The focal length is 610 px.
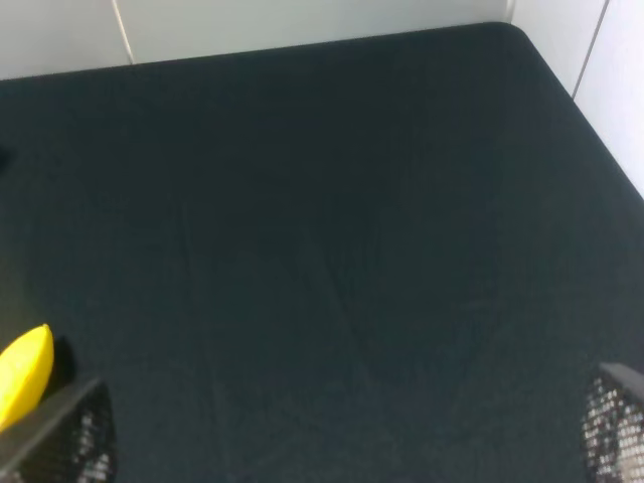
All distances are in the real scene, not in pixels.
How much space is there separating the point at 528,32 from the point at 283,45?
262 mm

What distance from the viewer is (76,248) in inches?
18.67

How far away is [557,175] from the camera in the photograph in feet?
1.709

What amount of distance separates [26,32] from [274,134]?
26.3 cm

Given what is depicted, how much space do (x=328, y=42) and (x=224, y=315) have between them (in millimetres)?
355

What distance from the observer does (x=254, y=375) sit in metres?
0.400

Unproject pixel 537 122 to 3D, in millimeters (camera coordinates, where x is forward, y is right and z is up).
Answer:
(567, 196, 110)

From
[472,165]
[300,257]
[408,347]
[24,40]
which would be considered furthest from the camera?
[24,40]

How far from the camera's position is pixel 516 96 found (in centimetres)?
59.4

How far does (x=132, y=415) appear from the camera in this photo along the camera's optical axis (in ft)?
1.260

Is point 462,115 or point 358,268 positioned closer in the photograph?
point 358,268

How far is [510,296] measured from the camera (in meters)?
0.439

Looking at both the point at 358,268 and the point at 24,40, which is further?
the point at 24,40

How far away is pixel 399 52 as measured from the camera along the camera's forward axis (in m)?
0.645

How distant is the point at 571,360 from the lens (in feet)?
1.329

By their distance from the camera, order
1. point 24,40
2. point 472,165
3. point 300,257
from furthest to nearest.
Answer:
1. point 24,40
2. point 472,165
3. point 300,257

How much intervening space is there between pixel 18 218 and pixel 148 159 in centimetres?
11.4

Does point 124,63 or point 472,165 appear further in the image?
point 124,63

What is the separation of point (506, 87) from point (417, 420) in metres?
0.364

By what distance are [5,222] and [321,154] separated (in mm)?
263

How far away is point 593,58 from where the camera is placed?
56.2 cm

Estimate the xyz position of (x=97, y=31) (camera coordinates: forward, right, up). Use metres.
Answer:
(0.605, -0.222, 0.206)

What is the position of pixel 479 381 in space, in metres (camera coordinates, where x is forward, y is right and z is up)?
(0.395, 0.100, -0.089)
